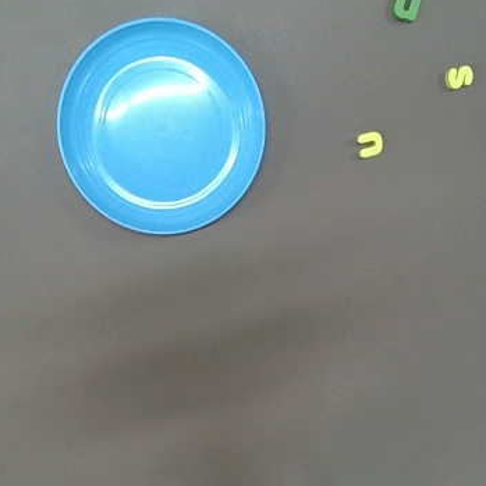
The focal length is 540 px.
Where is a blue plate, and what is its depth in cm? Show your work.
Pixel: (162, 116)
Edges: (161, 18), (161, 233)
Size in the image = 233 - 18 = 215 px
Physical size: about 19.6 cm
Distance from the camera = focal length * physical size / size in the image = 540 * 19.6 / 215 = 49.2 cm
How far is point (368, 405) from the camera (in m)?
0.63
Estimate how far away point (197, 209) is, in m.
0.55
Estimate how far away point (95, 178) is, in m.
0.53
